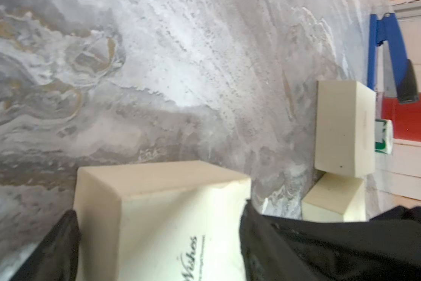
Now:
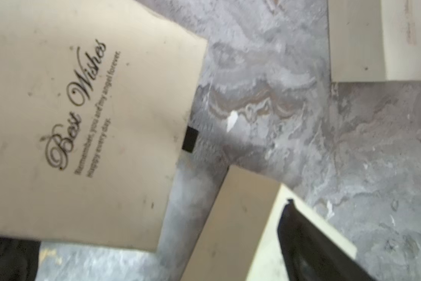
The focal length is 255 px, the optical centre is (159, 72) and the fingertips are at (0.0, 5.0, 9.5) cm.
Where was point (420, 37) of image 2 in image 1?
[369, 143]
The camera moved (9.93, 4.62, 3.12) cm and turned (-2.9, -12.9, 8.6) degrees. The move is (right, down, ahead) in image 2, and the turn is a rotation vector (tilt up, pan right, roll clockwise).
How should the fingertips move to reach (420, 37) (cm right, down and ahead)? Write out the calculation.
Same point in image 1: (369, 143)
Lens distortion: small
With the camera's turn undone = (369, 143) rotated by (2.9, 12.9, -8.6) degrees = (497, 101)
Disparity in x = 497 - 420 = 77 px
Pixels from centre = 497 - 159 = 338 px
Depth = (focal length × move right - pixels from centre × move ahead) / disparity = (255 × 9.93 - 338 × 3.12) / 77 = (2532.15 - 1054.56) / 77 = 1477.59 / 77 = 19.2 cm
Right of the camera = (x - centre x) × depth / focal length = (420 - 159) × 19.2 / 255 = 19.7 cm
Down from the camera = (y - centre y) × depth / focal length = (37 - 72) × 19.2 / 255 = -2.6 cm
Offset = (right, down, depth) - fingertips = (19.7, -2.6, 19.2) - (0.0, 5.0, 9.5) = (19.7, -7.6, 9.7) cm
Between the fingers? no
